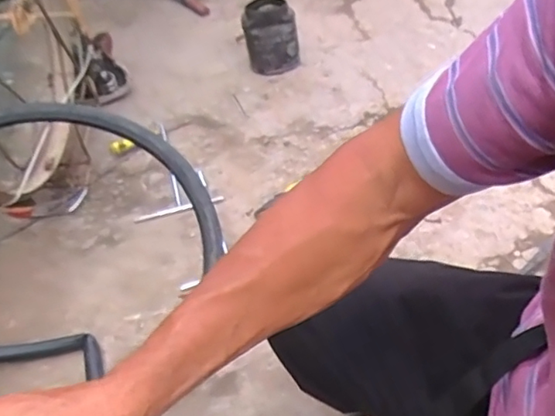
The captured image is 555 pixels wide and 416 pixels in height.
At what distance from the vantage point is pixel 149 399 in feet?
1.257

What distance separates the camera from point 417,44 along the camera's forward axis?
5.310ft

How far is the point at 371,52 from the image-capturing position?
1605 mm

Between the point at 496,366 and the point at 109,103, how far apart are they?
126.6cm

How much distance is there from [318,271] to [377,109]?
3.473 feet

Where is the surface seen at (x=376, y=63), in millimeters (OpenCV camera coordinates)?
(284, -416, 1565)

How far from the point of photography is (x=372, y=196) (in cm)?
38.6

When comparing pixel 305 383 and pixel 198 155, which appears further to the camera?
pixel 198 155

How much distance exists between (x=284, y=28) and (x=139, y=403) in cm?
127.4

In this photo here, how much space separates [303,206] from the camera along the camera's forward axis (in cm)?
39.6

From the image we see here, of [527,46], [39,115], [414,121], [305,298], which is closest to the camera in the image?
[527,46]

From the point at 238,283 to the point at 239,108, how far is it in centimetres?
111.9

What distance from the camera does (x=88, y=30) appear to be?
168.4cm

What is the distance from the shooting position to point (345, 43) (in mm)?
1682

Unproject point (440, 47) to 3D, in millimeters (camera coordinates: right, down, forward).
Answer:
(486, -481, 1617)

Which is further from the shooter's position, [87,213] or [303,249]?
[87,213]

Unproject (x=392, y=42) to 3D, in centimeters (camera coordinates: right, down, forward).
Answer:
(34.7, -49.9, 163.5)

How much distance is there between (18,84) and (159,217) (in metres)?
0.747

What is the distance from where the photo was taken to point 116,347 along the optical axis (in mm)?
982

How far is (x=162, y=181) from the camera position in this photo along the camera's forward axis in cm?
128.7

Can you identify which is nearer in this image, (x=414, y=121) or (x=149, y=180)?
(x=414, y=121)

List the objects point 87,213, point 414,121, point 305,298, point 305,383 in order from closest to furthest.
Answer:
1. point 414,121
2. point 305,298
3. point 305,383
4. point 87,213

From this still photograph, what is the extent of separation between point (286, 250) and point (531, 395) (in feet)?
0.698
